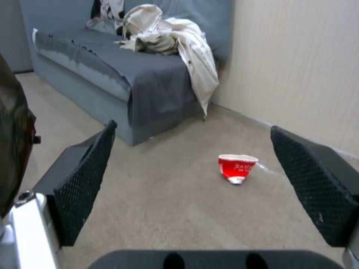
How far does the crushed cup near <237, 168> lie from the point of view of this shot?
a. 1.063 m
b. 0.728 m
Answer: b. 0.728 m
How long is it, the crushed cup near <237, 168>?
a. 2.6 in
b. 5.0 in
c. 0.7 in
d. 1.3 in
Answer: b. 5.0 in
